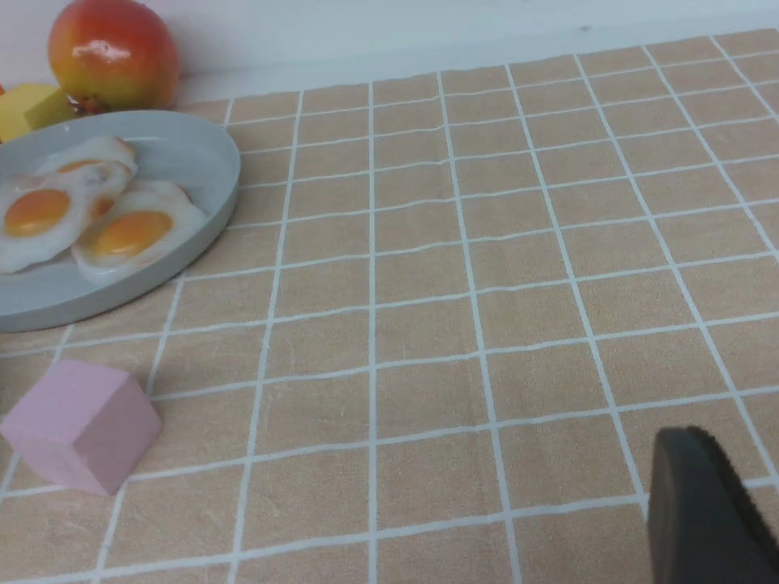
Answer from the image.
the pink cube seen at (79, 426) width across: 4.8 centimeters
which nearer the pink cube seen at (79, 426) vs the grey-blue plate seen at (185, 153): the pink cube
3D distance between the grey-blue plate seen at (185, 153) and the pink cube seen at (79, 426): 23.5 centimeters
